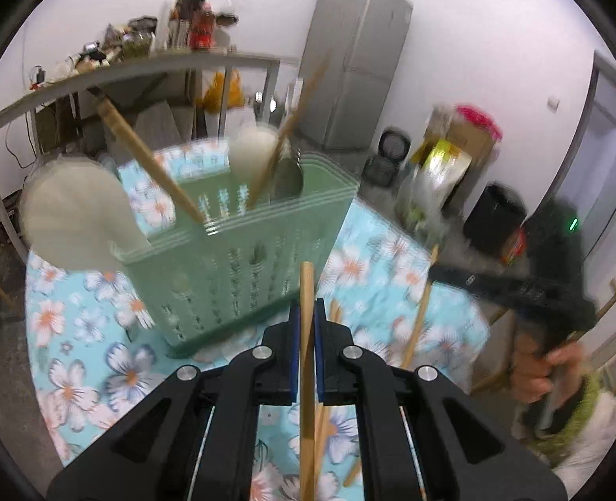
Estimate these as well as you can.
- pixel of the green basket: (243,248)
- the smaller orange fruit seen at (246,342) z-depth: Not found.
